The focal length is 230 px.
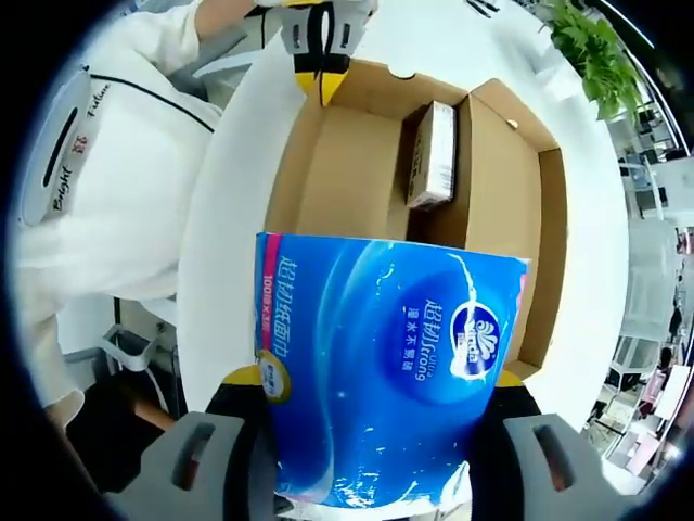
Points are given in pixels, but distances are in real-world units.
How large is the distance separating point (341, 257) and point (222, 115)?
32.8cm

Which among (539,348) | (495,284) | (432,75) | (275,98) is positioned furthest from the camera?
(275,98)

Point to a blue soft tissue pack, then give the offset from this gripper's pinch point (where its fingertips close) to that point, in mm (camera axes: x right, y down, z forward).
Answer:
[386,381], offset (-6, -22, -69)

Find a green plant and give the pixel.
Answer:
[596, 48]

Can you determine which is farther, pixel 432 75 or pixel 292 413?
pixel 432 75

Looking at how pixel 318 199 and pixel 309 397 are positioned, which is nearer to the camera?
pixel 309 397

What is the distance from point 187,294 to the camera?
0.724 ft

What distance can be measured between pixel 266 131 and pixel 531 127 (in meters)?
0.34

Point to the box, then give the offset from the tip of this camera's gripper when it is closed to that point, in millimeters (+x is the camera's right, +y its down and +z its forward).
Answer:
(359, 185), offset (-19, -146, 123)

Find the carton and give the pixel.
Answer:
(432, 153)

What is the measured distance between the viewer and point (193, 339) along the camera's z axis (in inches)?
8.71

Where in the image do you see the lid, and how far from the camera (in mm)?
(503,193), 196 mm

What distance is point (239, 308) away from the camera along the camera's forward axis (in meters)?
0.23

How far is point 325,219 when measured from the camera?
244mm

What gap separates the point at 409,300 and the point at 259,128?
0.963 feet

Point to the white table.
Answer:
(591,251)

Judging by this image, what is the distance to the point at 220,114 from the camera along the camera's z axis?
22.5 cm

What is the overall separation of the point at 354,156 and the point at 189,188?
0.22m

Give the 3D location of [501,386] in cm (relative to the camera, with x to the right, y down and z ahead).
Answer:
(5.7, 5.1, 7.3)

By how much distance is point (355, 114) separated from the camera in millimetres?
248

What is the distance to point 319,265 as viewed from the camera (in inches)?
2.39

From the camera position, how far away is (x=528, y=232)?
0.22 m

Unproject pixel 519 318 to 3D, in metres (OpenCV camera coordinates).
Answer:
(0.185, 0.065, 0.225)
